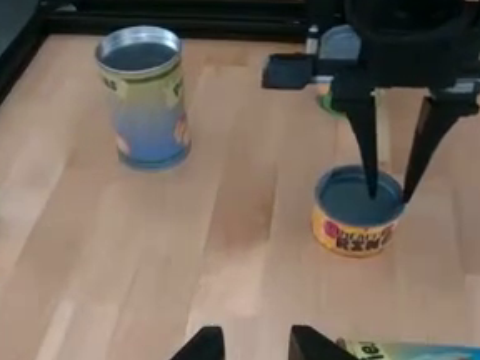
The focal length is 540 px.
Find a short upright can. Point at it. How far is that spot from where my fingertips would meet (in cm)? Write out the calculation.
Where the fingertips would meet: at (253, 346), depth ~ 11.0 cm
Short upright can: at (355, 220), depth ~ 37.9 cm
Ahead = object depth - fingertip depth = 37.9 - 11.0 = 26.9 cm
Right of the fingertips ~ 9.7 cm
Down from the fingertips ~ -4.1 cm
Total distance = sqrt(ahead**2 + right**2 + down**2) = sqrt(26.9**2 + 9.7**2 + (-4.1)**2) = 28.9 cm
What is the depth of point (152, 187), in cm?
45.9
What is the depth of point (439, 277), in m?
0.381
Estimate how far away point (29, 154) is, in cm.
49.6
